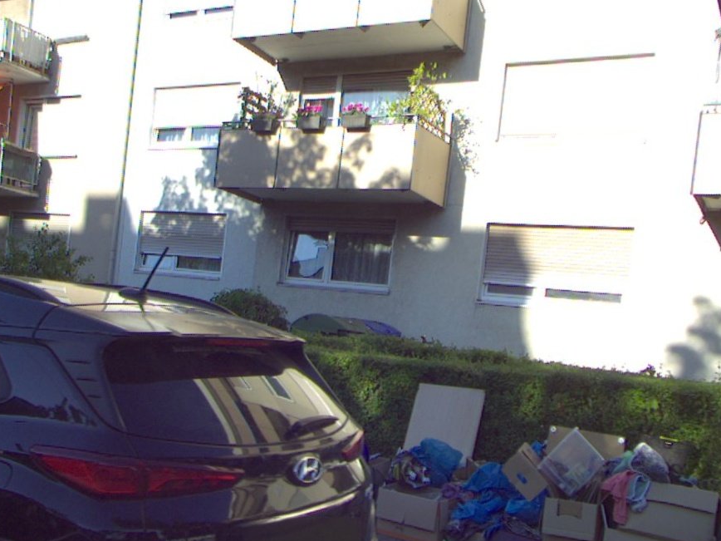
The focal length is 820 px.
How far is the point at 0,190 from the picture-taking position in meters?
19.4

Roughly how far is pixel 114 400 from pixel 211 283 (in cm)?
1548

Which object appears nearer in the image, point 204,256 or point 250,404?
point 250,404

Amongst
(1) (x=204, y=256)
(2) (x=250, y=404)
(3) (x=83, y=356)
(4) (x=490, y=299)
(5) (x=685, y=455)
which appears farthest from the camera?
(1) (x=204, y=256)

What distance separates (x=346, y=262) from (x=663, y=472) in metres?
11.4

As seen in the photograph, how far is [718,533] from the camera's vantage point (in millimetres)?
5136

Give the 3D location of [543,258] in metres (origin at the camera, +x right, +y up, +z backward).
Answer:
(3.09, 0.17, -14.26)

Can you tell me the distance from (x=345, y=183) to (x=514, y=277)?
10.9 ft

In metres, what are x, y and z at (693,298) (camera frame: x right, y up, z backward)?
(5.10, -0.45, -12.96)

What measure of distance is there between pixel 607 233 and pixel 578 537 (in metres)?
9.17

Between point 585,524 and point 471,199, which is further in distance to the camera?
point 471,199

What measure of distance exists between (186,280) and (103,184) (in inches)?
137

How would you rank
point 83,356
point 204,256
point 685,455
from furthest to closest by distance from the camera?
point 204,256
point 685,455
point 83,356

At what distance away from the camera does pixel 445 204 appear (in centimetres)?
1495

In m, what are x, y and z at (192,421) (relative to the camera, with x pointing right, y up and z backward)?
(-0.53, -0.46, -2.52)

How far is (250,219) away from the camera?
56.1ft

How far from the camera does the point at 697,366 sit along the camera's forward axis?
12.8m

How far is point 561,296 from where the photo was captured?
566 inches

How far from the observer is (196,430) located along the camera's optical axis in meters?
2.53

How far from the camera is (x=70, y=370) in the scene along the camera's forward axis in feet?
7.29

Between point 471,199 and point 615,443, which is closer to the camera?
point 615,443

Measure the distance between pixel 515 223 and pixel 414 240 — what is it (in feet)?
6.18

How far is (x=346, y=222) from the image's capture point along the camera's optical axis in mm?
16143
